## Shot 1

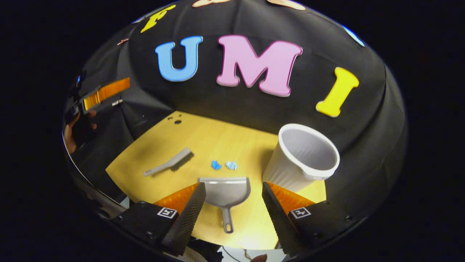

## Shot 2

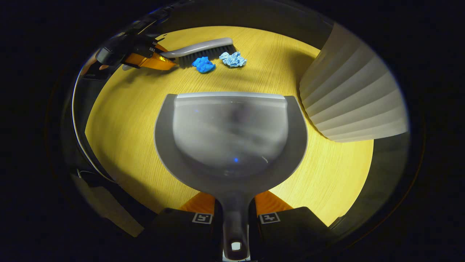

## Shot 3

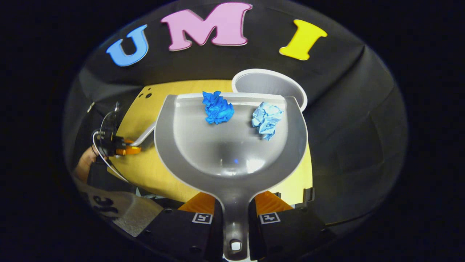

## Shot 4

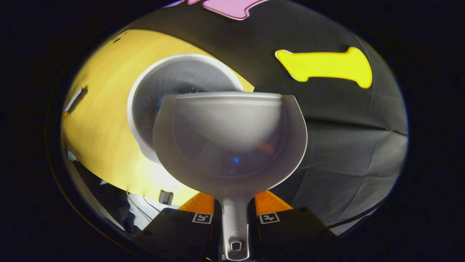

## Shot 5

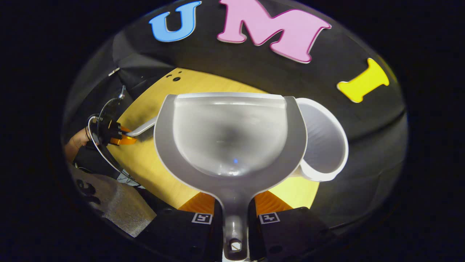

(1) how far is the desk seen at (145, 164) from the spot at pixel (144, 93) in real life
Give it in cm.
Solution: Looks like 52.6 cm.
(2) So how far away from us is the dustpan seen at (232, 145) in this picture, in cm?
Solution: It's roughly 16.5 cm from the lens.
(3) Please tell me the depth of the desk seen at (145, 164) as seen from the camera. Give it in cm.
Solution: 36.2 cm.
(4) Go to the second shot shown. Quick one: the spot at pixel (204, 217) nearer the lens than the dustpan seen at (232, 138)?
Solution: Yes
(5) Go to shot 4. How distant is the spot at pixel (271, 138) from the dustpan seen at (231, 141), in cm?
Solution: It comes to 5.9 cm.
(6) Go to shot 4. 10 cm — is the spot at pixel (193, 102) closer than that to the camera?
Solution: No
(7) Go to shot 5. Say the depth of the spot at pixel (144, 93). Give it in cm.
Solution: It's 54.7 cm away.
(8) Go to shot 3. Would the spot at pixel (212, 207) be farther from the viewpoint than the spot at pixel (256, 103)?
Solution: No
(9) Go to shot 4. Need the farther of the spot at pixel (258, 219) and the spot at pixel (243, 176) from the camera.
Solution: The spot at pixel (243, 176), it's more distant.
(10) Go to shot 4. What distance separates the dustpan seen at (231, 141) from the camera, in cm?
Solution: The camera is 16.6 cm from the dustpan seen at (231, 141).
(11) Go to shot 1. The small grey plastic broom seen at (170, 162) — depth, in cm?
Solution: Roughly 42.0 cm from the viewpoint.
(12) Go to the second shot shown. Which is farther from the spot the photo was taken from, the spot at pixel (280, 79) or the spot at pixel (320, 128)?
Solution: the spot at pixel (280, 79)
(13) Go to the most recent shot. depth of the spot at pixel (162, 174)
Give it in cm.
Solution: I'd estimate 35.3 cm.
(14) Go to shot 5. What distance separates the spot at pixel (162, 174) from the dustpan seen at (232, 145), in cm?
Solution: Around 35.7 cm, point to point.
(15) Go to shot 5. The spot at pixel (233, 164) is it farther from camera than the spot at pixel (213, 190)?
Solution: Yes
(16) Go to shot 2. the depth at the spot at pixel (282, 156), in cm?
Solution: Somewhere near 15.0 cm.
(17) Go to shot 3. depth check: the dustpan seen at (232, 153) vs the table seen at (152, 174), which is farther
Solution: Looks like the table.
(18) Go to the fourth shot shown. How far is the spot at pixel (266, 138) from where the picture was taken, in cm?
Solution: Approximately 16.7 cm.
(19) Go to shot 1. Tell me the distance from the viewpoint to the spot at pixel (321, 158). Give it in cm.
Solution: Estimated at 34.0 cm.
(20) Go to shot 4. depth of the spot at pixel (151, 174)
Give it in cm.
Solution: Depth: 29.4 cm.
